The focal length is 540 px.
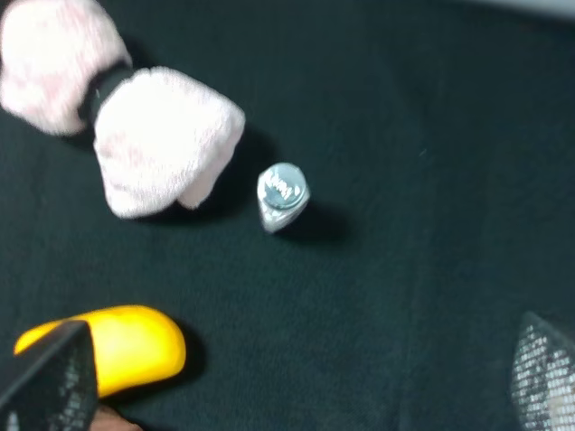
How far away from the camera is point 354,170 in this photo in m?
0.47

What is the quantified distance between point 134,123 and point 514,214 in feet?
1.07

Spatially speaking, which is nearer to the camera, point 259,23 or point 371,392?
point 371,392

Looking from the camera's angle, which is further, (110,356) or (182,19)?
(182,19)

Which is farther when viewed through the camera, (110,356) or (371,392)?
(371,392)

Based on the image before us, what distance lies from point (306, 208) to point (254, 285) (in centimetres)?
8.0

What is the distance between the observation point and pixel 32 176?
0.46m

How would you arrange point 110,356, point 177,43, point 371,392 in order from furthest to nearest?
1. point 177,43
2. point 371,392
3. point 110,356

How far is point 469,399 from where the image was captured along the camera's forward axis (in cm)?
44.7

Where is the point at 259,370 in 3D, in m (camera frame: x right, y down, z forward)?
(-0.022, 0.125, 0.441)

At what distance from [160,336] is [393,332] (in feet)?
0.62

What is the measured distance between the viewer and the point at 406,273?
46.3 cm

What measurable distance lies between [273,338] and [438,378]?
0.455 feet

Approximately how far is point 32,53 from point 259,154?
7.40 inches

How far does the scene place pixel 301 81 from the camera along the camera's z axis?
19.11 inches

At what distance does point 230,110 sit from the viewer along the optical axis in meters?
0.41

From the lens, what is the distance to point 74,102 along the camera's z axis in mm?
400

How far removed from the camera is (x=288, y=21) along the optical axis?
49.4 centimetres

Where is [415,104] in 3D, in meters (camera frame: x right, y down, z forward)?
(0.114, -0.099, 0.490)

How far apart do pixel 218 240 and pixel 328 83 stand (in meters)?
0.17

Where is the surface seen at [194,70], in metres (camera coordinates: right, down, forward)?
(-0.081, -0.127, 0.480)

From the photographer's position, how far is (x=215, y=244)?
456 mm

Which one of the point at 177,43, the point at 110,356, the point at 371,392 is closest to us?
the point at 110,356
